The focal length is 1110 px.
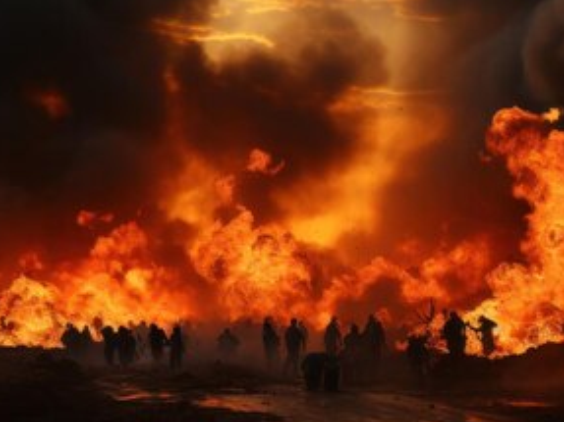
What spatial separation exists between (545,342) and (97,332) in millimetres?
39323

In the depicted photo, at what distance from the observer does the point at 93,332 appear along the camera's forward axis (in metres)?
77.7

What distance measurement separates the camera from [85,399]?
111ft

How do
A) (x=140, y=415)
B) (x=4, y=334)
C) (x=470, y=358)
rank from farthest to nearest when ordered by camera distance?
(x=4, y=334), (x=470, y=358), (x=140, y=415)

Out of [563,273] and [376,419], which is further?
[563,273]

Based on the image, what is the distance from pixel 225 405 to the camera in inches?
1279

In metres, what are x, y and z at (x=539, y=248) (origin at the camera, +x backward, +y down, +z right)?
(-50.64, 1.71, 11.77)

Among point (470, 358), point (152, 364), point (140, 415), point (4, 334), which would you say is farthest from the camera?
point (4, 334)

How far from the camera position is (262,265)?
259 feet

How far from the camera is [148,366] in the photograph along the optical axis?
194 feet

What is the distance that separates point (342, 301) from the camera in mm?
78725

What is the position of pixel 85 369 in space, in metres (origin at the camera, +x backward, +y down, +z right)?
(-52.29, 7.43, -9.16)

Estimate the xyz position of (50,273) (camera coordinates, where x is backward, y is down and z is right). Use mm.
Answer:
(-79553, 4463, -16444)

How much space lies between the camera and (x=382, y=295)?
256 feet

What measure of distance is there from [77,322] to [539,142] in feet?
122

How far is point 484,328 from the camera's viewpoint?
157 feet

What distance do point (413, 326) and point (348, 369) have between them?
15114 mm

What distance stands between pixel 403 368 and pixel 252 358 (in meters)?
18.6

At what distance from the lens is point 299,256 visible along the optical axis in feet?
259

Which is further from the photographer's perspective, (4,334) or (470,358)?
(4,334)

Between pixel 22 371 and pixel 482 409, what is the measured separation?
1921 cm

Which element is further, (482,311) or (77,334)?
(77,334)

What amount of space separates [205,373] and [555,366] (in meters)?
14.4
